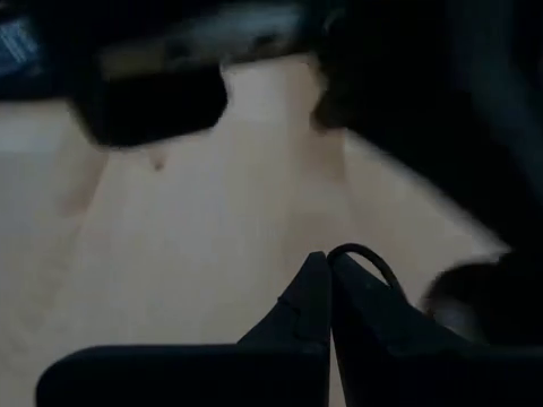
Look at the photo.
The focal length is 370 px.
Could you estimate how far the spot at pixel (x=17, y=249) is from the camera?
Answer:
23 cm
Do you think the spot at pixel (x=341, y=143) or the spot at pixel (x=348, y=286) is closer to the camera?
Answer:
The spot at pixel (x=348, y=286)
Distance from the spot at pixel (x=17, y=249) to the spot at pixel (x=516, y=173)?
Answer:
26 cm
Work out how far the spot at pixel (x=233, y=218) is from the camera's viewpoint.
Answer:
24 cm
Next, the distance between the spot at pixel (x=341, y=143) and the spot at pixel (x=149, y=44).
Answer:
22 cm
camera to the spot at pixel (x=149, y=44) distance pls
Answer:
7 cm
What's the distance to the spot at pixel (x=141, y=43) from the camera position?
Answer:
7 cm
Distance of the spot at pixel (x=516, y=173) from the lens?
Answer:
8 cm
